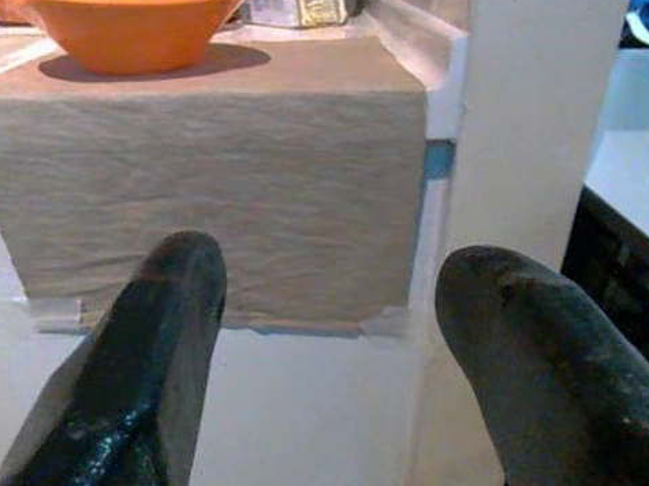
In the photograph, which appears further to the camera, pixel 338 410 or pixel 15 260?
pixel 338 410

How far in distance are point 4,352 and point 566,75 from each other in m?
0.51

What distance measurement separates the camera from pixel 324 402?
532 mm

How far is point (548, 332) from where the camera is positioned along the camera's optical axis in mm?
71

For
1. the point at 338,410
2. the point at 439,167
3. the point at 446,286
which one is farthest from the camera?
the point at 338,410

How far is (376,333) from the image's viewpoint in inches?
19.24

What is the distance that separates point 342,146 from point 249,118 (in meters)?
0.07

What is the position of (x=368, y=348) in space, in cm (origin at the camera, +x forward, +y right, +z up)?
(49.9, 3.8, -9.4)

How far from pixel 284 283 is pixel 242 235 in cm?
5.6

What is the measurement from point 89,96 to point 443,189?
0.853ft

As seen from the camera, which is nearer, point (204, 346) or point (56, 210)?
point (204, 346)

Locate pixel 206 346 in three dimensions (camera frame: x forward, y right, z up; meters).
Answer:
(0.088, -0.019, -0.016)

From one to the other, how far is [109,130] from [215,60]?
0.427 feet

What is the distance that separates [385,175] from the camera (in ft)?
1.31

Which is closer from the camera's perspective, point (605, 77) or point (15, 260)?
point (605, 77)

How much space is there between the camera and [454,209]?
415mm

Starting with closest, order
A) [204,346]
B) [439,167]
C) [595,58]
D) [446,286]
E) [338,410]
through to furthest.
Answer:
[204,346] → [446,286] → [595,58] → [439,167] → [338,410]

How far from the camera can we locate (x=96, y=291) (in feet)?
1.50

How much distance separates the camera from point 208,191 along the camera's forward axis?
1.326ft

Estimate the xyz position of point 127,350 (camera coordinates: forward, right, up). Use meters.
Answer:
(0.063, -0.023, -0.012)

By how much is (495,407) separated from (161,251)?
5.6cm

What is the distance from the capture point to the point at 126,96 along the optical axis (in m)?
0.37

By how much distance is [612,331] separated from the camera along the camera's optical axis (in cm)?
7.1
